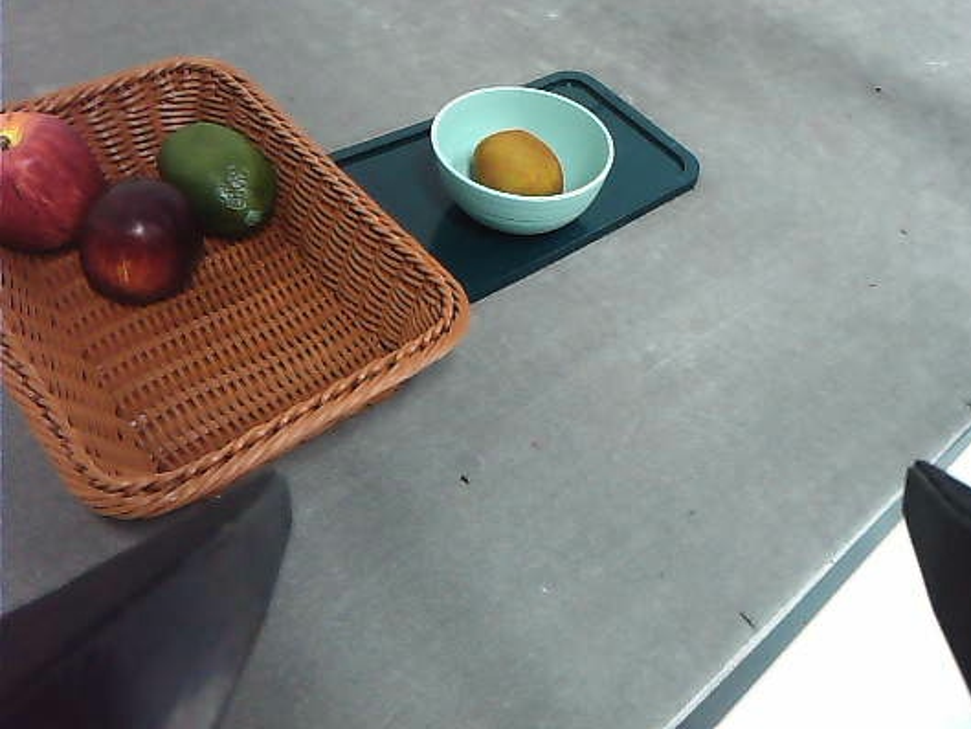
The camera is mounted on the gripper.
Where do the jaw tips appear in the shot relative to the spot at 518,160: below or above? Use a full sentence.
In the shot, the jaw tips are below the spot at 518,160.
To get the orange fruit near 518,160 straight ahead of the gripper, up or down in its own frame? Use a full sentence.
For pointing at the orange fruit near 518,160, the required vertical shift in the tool frame is down.
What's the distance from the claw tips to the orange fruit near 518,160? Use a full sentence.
The separation between the fingertips and the orange fruit near 518,160 measures 0.441 metres.
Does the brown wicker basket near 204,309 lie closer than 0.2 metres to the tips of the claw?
No
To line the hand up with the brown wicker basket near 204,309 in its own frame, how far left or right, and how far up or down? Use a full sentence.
In the tool frame, pointing the fingers straight at the brown wicker basket near 204,309 calls for a shift of 0.224 metres to the left and 0.104 metres down.
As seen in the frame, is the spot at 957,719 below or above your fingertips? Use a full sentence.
In the frame, the spot at 957,719 is below the fingertips.
